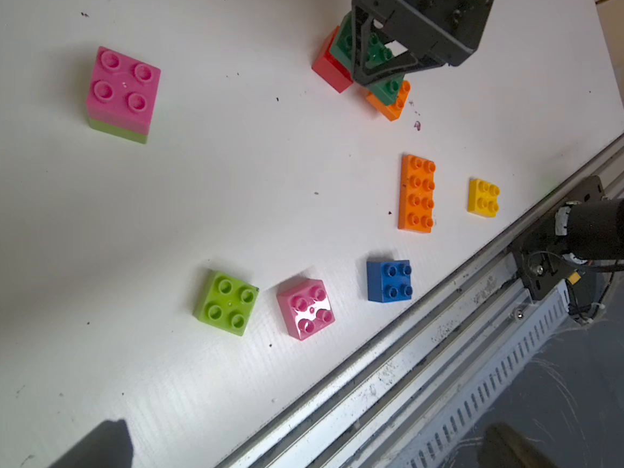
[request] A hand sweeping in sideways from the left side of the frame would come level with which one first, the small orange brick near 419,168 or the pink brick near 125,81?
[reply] The pink brick.
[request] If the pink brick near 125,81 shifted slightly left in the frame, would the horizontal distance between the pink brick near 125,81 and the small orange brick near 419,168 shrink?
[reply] No.
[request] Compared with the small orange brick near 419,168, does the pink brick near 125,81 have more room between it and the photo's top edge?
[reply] No.
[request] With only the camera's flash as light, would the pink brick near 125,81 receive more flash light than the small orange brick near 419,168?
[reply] Yes.
